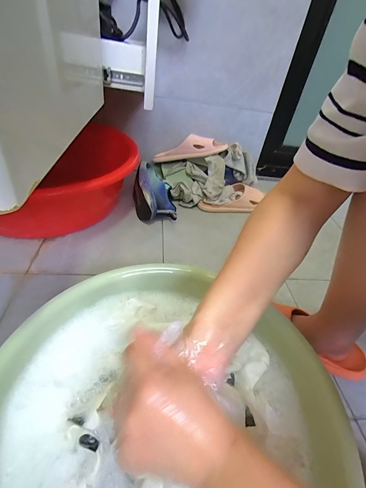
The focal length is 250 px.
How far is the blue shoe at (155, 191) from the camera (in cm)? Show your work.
Edges: (144, 161), (156, 219)
Physical size parallel to the image plane ≈ 19.0 cm
Size in the image = √((156 − 144)² + (219 − 161)²) = 59 px
Depth = focal length × physical size / size in the image = 250 × 19.0 / 59 = 80.5 cm
